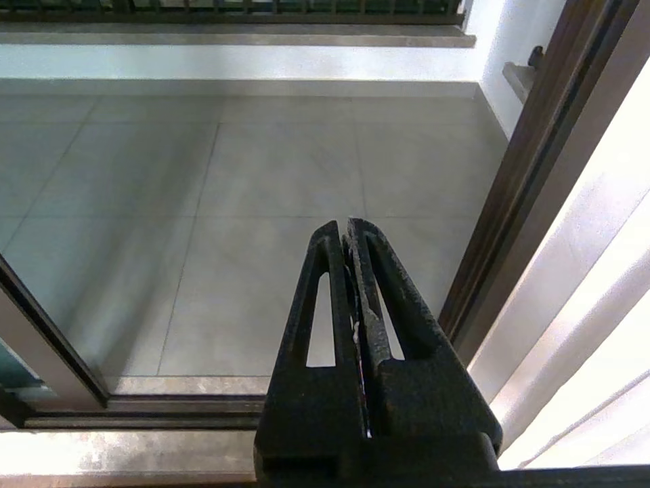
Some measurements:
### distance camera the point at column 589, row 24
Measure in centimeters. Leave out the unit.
41.8

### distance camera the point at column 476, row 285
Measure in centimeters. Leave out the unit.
69.1

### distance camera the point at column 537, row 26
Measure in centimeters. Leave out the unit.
157.1

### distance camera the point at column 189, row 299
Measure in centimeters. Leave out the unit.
123.6

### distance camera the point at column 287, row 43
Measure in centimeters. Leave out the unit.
179.3

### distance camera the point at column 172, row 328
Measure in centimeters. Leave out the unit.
117.6

